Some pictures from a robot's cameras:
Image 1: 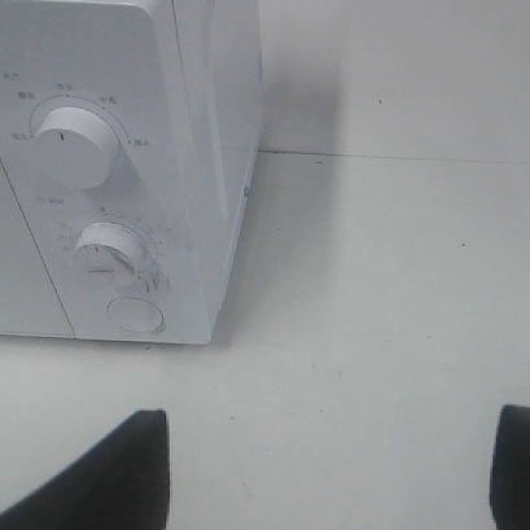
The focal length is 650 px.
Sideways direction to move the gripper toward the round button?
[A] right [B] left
[B]
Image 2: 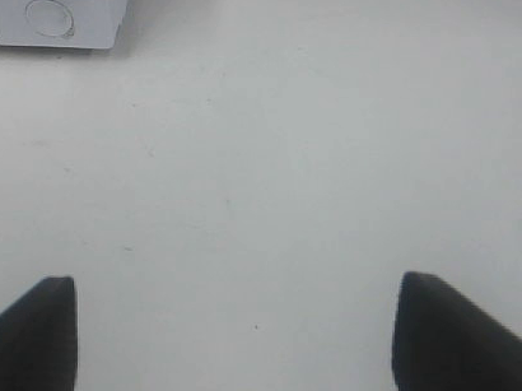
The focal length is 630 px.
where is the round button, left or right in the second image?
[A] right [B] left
[B]
